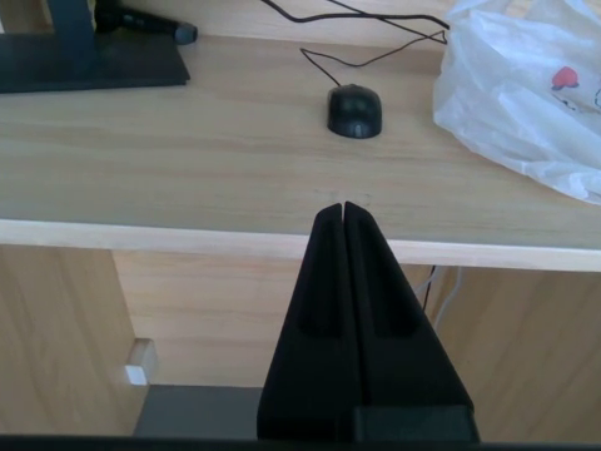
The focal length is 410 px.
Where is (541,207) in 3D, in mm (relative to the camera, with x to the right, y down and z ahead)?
(172, -13, 281)

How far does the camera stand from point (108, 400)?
0.900 metres

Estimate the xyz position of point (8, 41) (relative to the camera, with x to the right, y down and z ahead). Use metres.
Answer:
(-0.348, -0.218, 0.486)

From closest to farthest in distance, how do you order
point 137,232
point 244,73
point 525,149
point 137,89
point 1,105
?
point 137,232
point 525,149
point 1,105
point 137,89
point 244,73

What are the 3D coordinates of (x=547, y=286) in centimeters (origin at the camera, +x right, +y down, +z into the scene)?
(35.2, 8.7, 55.8)

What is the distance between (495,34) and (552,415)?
50.2 cm

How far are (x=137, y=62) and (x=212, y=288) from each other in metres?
0.580

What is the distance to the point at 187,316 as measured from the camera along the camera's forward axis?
99.8cm

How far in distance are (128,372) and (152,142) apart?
86.0cm

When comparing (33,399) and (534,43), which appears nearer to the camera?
(534,43)

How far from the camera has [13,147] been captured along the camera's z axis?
308 mm

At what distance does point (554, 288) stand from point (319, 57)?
0.464 m

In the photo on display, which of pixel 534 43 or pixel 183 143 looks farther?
pixel 534 43

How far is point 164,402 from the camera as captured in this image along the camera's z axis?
1.118 metres

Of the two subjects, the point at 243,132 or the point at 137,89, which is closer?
the point at 243,132

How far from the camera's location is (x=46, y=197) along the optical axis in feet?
0.837

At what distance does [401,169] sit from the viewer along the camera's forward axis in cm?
31.9

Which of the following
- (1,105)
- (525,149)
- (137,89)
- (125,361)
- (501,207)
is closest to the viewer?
(501,207)

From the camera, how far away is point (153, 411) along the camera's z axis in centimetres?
110.0

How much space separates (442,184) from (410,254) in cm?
8.5

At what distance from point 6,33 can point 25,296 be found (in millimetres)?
376

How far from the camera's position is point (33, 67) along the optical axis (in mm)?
431

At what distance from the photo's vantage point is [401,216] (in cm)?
26.1
